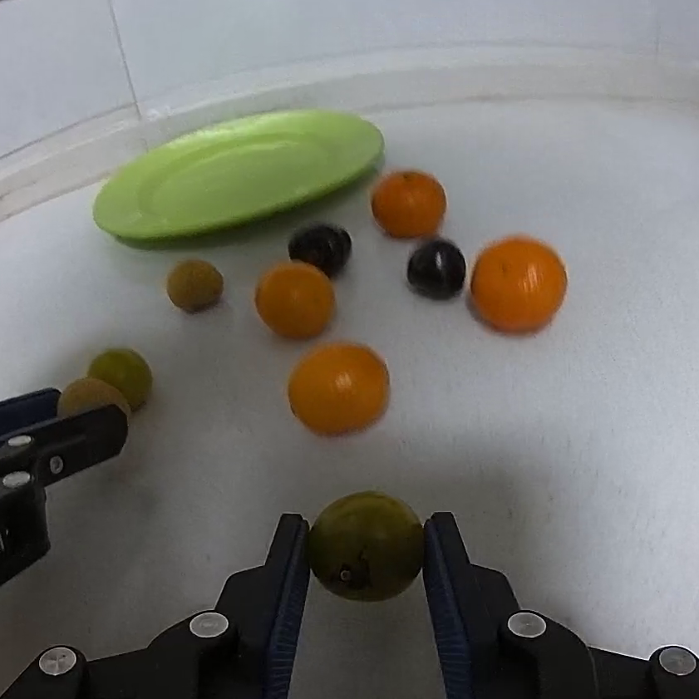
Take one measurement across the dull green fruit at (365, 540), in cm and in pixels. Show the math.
Real size: about 2.6 cm
Edges: (365, 491), (365, 602)
Size in pixels = 602 - 491 = 111 px
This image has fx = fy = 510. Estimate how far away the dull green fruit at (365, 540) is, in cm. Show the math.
Depth = focal length * real size / size in pixels = 510 * 2.6 / 111 = 11.9 cm
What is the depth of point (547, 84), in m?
0.45
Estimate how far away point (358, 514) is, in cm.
11.4
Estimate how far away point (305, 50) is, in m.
0.40
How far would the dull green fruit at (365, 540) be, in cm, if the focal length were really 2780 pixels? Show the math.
Depth = focal length * real size / size in pixels = 2780 * 2.6 / 111 = 65.1 cm
